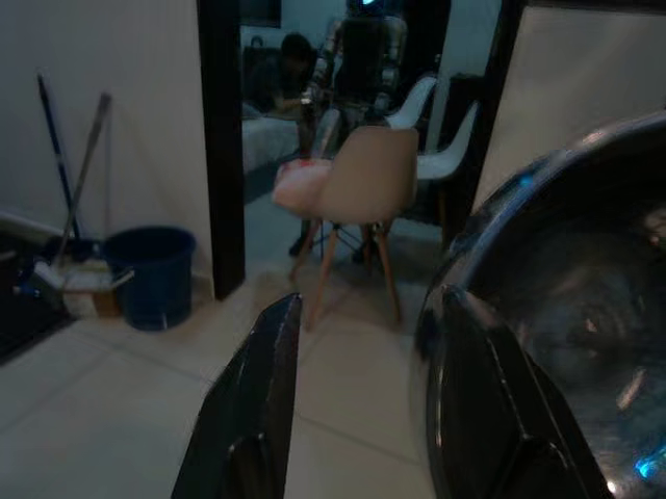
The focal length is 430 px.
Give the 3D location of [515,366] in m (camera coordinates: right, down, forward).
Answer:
(0.032, 0.021, 0.076)

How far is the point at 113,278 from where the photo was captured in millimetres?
1265

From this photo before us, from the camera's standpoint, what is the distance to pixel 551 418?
6.8 cm

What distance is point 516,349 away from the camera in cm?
8.0

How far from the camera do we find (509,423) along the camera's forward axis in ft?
0.225

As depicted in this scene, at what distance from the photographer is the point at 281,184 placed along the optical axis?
1.183 metres

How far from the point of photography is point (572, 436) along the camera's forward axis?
0.067 metres

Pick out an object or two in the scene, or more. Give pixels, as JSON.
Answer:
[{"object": "bowl", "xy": [562, 313]}]

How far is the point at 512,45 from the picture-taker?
42.49 inches

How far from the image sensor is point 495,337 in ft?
0.268
